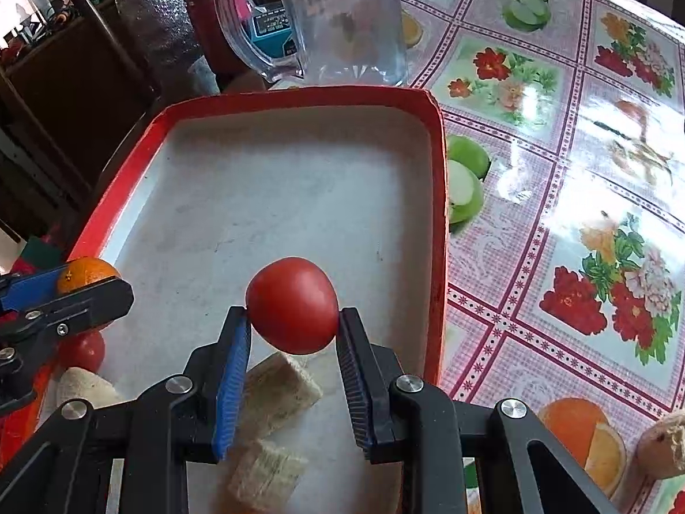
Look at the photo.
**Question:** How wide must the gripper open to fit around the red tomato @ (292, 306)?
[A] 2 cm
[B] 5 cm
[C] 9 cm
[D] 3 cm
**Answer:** [D]

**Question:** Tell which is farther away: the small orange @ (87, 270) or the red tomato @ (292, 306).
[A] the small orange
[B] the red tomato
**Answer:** [A]

